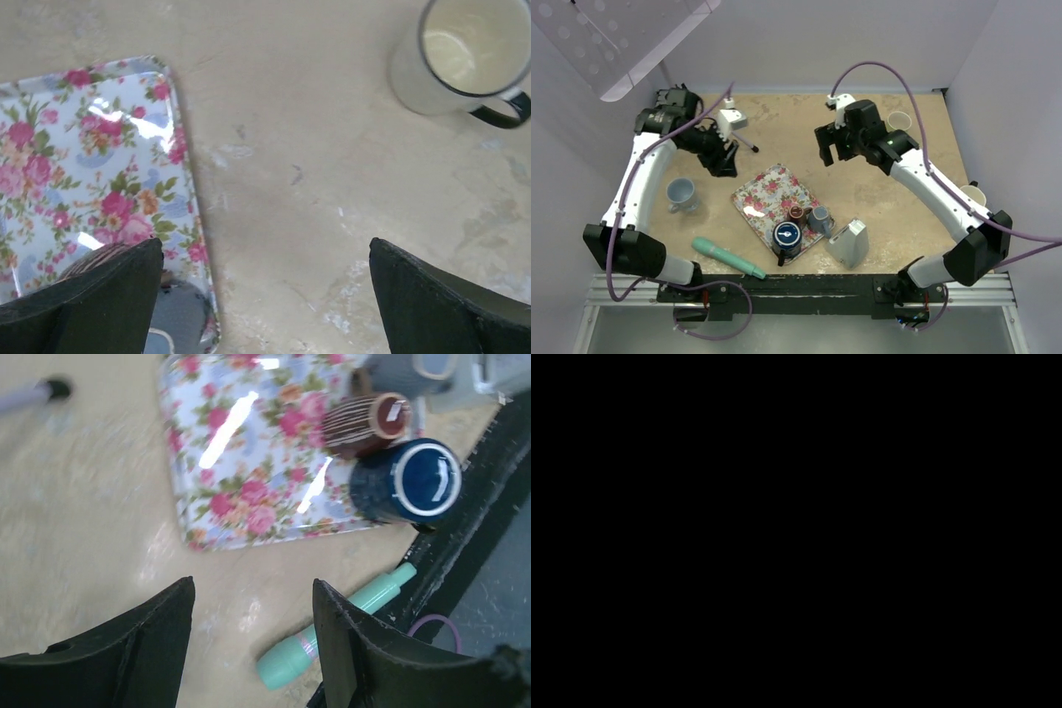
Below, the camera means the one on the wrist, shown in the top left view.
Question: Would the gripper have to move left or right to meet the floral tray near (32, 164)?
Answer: left

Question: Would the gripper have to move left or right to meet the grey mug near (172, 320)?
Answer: left

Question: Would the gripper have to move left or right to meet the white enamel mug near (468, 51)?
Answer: right

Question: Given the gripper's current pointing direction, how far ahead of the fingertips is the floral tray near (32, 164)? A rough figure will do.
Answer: 19 centimetres

